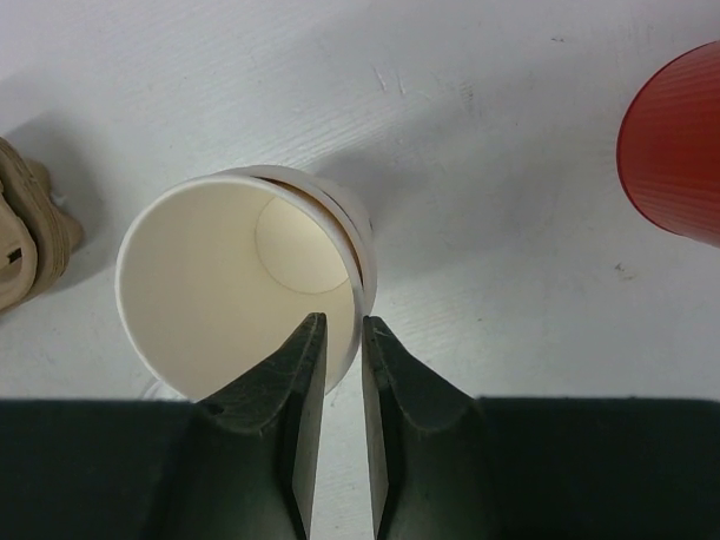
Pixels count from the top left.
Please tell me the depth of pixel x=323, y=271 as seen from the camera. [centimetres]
Close to 25.0 cm.
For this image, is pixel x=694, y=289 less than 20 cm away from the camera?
No
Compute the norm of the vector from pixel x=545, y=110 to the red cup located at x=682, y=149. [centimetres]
Roughly 8.2 cm.
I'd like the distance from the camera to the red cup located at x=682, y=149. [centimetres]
Looks like 19.8 cm.
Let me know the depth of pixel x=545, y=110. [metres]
Pixel x=545, y=110 sits about 0.262 m away.
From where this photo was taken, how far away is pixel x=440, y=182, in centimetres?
It's about 27.9 cm away.
